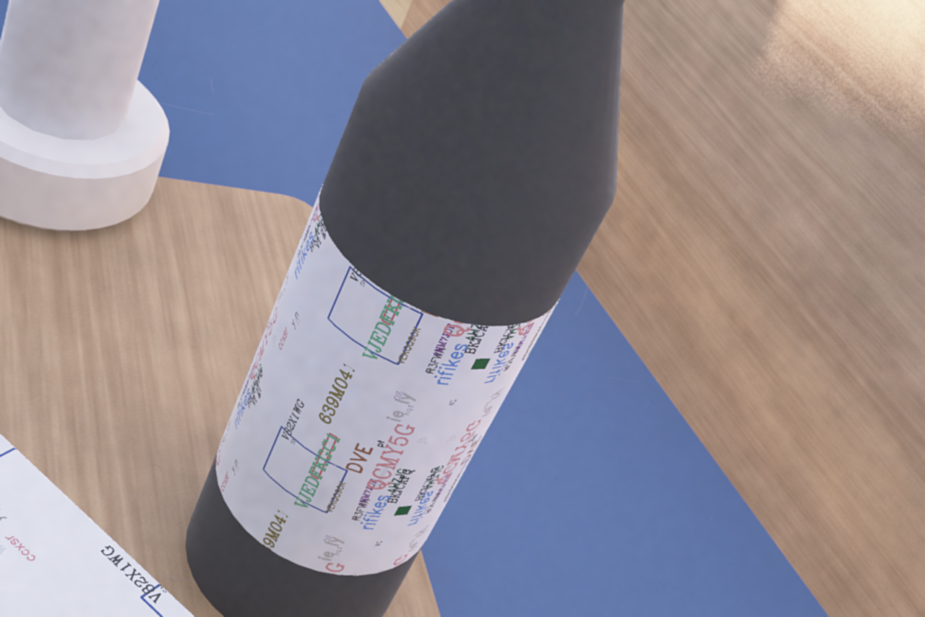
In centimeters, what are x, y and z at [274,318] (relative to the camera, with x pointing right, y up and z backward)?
(-5.6, -0.3, -42.5)

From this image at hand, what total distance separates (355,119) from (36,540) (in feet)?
0.48

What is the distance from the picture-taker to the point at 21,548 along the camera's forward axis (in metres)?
0.39

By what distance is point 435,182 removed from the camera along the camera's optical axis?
1.184 feet

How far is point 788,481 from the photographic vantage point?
0.73 meters

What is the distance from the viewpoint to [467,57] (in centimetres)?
35.7

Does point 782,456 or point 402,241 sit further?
point 782,456

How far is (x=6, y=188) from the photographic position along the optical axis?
56.2cm

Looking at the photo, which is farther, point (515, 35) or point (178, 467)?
point (178, 467)

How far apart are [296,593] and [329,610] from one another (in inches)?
0.56

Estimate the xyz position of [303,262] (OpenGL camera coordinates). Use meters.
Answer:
(-0.046, 0.013, -0.406)

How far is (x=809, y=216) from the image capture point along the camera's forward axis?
707 millimetres

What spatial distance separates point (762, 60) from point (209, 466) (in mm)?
372

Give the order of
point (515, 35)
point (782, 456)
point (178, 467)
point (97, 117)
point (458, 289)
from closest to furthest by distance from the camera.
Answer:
point (515, 35) < point (458, 289) < point (178, 467) < point (97, 117) < point (782, 456)

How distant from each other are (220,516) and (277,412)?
0.180 ft

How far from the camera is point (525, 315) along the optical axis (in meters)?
0.39

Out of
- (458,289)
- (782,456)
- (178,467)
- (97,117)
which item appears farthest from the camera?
(782,456)

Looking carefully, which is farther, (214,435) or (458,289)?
(214,435)

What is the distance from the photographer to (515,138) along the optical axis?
14.06 inches

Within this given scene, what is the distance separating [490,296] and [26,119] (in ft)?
0.89

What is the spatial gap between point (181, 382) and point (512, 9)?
249mm

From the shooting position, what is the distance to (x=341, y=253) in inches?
15.25

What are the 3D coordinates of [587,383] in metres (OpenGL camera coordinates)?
(0.056, -0.034, -0.644)
